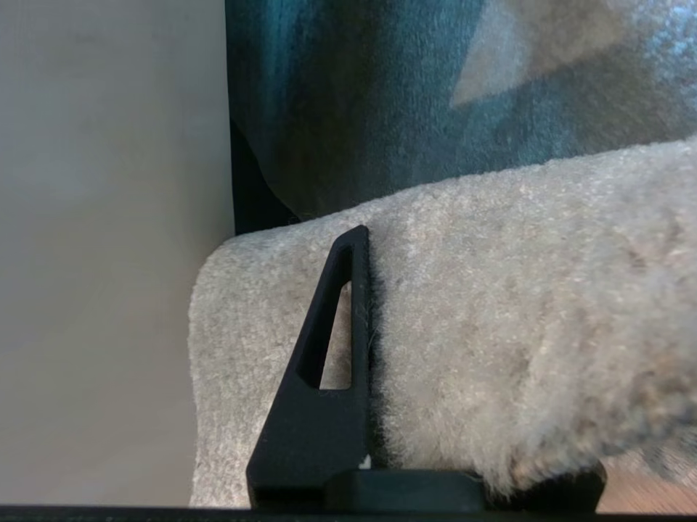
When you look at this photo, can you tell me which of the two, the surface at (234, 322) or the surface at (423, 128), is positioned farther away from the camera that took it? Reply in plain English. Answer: I think the surface at (423, 128).
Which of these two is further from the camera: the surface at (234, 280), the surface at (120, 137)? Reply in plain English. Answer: The surface at (234, 280) is the more distant one.
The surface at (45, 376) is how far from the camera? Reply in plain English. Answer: Roughly 8.5 inches from the viewpoint.
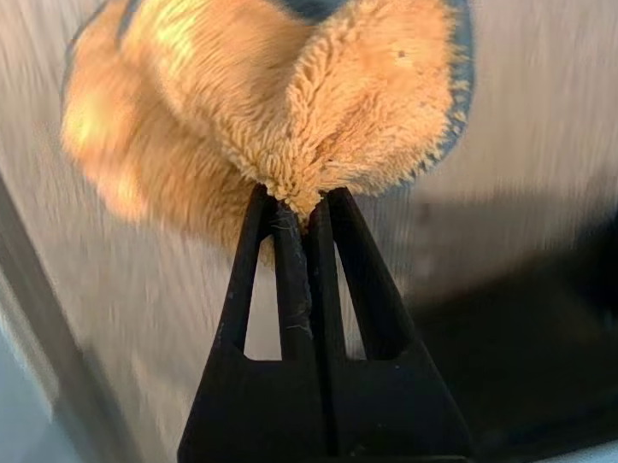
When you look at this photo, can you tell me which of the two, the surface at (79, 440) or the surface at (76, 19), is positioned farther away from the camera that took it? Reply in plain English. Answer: I think the surface at (79, 440).
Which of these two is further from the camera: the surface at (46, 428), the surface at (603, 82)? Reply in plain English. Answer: The surface at (46, 428) is the more distant one.
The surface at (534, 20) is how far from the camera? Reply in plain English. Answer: Roughly 17.5 inches from the viewpoint.
